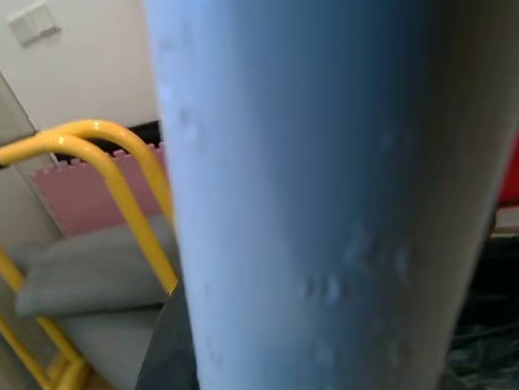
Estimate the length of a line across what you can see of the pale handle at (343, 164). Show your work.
Physical size ≈ 6.1 cm
Opposite edges: (168, 164), (505, 164)
Size in pixels = 505 - 168 = 337 px
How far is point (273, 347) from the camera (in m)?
0.075
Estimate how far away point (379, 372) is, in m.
0.074
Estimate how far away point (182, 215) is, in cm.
7.8
